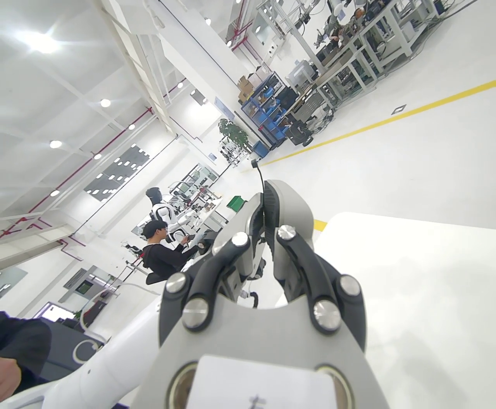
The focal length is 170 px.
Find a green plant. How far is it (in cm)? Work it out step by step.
Pixel: (228, 128)
Edge pixels: (218, 122), (248, 142)
Span in the image = √((248 - 218)² + (142 - 122)²) = 36 px
Real span ≈ 108.4 cm
Distance = focal length × real span / span in the image = 170 × 108.4 / 36 = 511.9 cm
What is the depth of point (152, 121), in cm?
689.5
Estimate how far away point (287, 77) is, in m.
3.764
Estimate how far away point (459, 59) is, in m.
1.795
